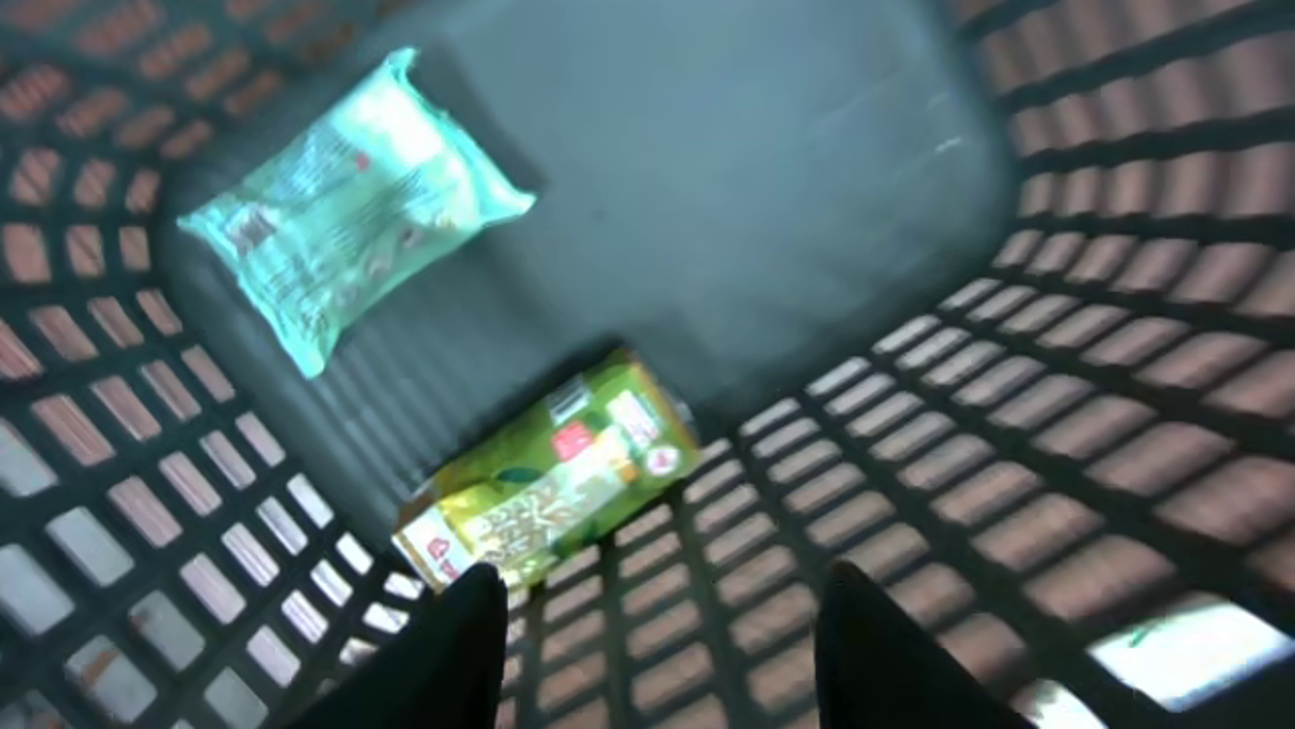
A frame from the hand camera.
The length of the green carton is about 132 millimetres.
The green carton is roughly 65 millimetres across.
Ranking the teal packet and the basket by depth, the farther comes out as the teal packet.
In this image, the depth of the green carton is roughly 279 millimetres.
